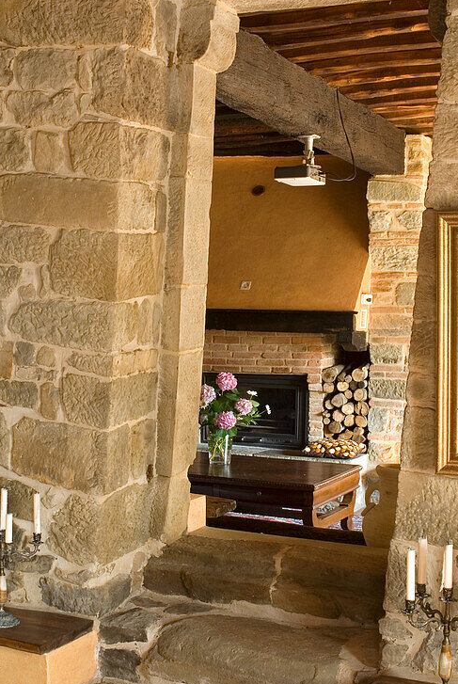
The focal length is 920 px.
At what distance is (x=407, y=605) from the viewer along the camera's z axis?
2.52m

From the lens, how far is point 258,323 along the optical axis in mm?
7741

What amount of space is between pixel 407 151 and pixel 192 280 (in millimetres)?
3819

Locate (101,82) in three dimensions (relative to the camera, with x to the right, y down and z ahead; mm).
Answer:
(-431, -875, 3127)

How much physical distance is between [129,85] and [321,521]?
345 cm

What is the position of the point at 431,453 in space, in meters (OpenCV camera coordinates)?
(0.60, 0.33, 2.74)

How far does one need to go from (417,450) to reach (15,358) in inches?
56.6

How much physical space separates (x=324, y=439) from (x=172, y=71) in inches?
190

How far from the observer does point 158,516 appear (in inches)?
136

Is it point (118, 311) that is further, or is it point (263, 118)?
point (263, 118)

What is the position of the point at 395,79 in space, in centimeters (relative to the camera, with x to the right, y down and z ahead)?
(92, -146, 513)

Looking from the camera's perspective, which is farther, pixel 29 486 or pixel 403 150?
pixel 403 150

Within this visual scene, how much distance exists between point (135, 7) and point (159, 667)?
2.23 m

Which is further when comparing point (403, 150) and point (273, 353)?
point (273, 353)

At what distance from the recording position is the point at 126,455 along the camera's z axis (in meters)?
3.26

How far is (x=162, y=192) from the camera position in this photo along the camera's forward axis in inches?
132

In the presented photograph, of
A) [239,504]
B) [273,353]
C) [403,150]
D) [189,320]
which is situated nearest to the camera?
[189,320]

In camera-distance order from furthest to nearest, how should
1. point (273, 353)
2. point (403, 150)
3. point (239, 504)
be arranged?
point (273, 353)
point (403, 150)
point (239, 504)

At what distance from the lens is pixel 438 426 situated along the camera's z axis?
2693 mm

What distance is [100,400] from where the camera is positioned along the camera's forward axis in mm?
3128

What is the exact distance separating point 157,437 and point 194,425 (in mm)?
167

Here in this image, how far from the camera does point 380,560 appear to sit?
325 cm

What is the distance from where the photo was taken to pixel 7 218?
325 centimetres
